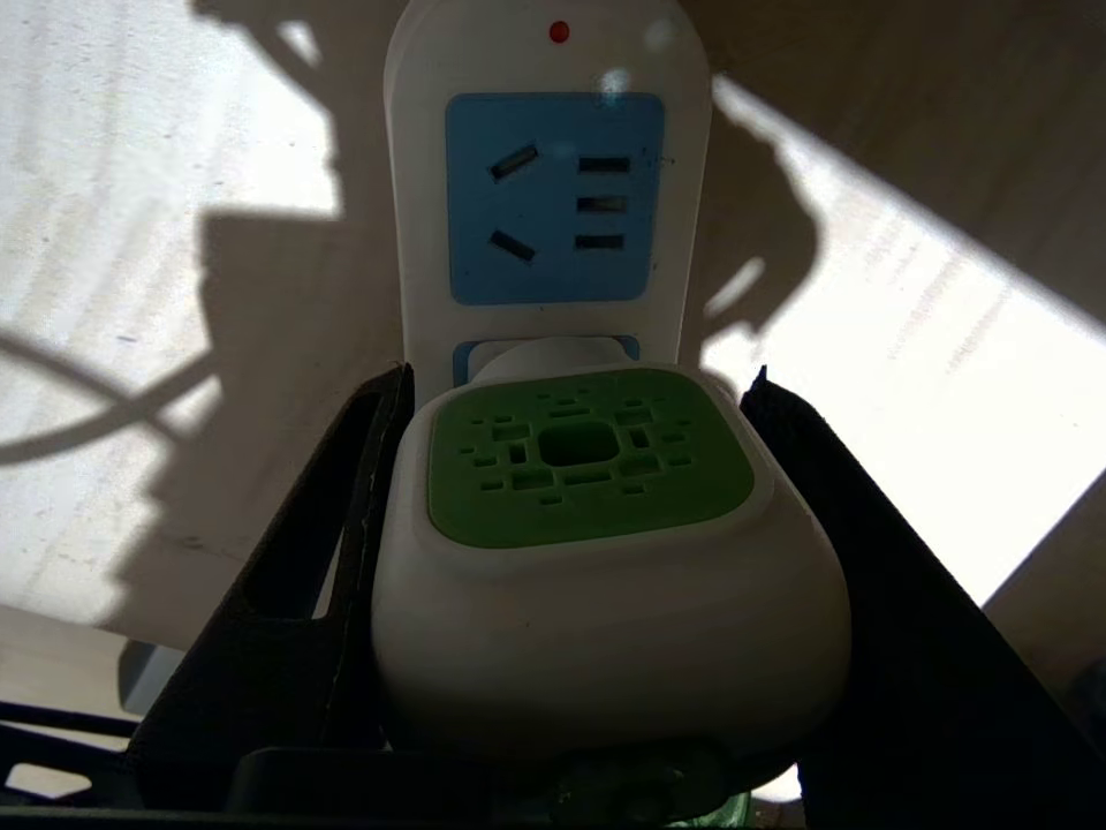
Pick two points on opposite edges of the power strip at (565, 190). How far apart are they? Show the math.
Actual size ≈ 4.8 cm
Edge pixels: (395, 204), (701, 180)
Size in the image = √((701 - 395)² + (204 - 180)²) = 307 px
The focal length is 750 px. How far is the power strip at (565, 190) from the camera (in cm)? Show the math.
Distance from the camera = focal length · actual size / size in the image = 750 · 4.8 / 307 = 11.7 cm
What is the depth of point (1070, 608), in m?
1.20
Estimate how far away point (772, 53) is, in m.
0.16
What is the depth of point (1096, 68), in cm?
17.0
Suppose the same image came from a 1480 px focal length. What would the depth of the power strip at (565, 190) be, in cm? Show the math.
Distance from the camera = focal length · actual size / size in the image = 1480 · 4.8 / 307 = 23.1 cm
